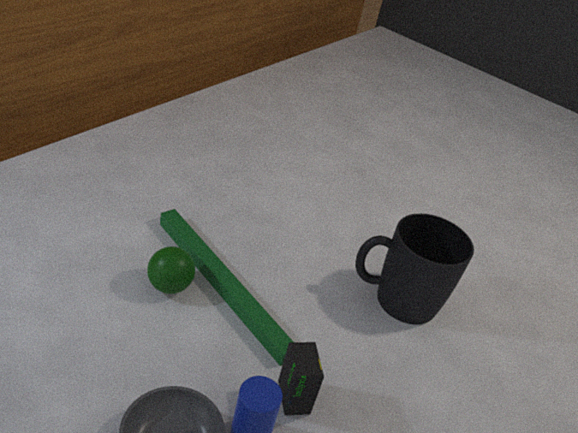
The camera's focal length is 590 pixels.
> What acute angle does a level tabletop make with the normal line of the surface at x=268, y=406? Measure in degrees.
89 deg.
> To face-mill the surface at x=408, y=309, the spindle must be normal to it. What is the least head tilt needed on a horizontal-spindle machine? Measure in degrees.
7 deg.
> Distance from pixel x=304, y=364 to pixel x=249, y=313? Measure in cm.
10.2 centimetres.
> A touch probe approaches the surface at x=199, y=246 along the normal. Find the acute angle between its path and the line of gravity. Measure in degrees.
0 deg.
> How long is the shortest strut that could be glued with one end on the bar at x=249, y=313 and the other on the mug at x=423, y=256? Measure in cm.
10.8 centimetres.
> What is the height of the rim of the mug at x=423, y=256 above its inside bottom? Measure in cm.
8.9 centimetres.
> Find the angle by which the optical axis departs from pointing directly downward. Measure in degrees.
52 deg.
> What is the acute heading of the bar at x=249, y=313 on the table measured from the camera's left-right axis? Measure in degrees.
52 deg.
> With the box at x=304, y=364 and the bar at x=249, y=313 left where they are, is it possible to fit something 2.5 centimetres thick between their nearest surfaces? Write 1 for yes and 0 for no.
0
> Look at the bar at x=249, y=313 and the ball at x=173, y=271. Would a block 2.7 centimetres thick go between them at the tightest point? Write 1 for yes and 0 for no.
0
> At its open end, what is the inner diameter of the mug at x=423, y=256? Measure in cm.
7.4 centimetres.
